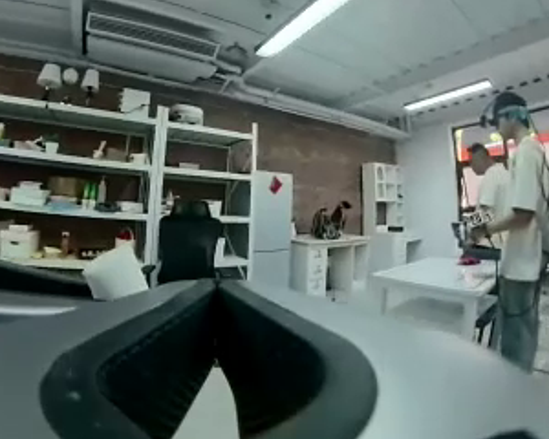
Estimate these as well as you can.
How much distance separates the camera from the white tabletop at column 449, row 282, in m?
=> 1.41
Is the camera more than 7.8 meters away from the surface at column 370, row 297?
=> No
what depth is the surface at column 339, row 53 at
Give it in m.
=> 2.85
distance from camera to the surface at column 211, row 169, in m?
=> 3.20
If I'm looking through this camera, how far away is the surface at column 172, row 262, in m?
=> 2.24
